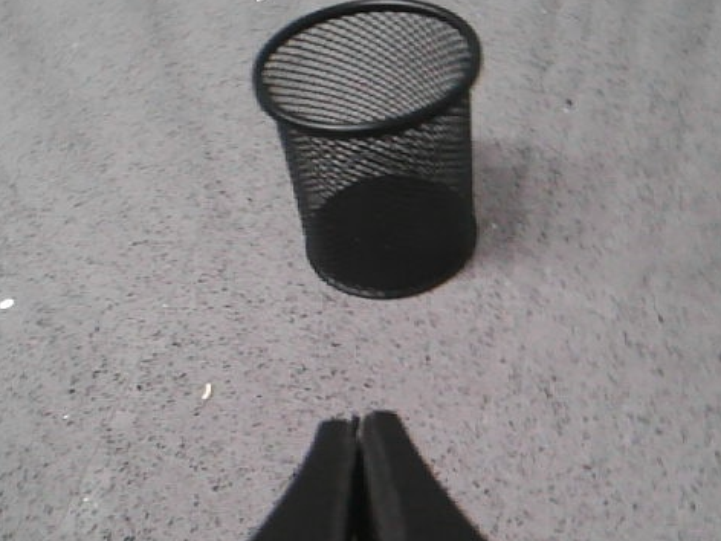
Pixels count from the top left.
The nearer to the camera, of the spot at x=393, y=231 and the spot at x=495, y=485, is the spot at x=495, y=485.
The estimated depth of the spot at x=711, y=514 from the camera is 24.9cm.
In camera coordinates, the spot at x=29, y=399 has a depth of 31.8cm.
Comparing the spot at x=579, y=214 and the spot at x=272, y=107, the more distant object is the spot at x=579, y=214.
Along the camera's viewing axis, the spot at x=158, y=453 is 29.2cm out.
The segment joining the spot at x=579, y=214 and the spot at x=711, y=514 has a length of 14.9cm.
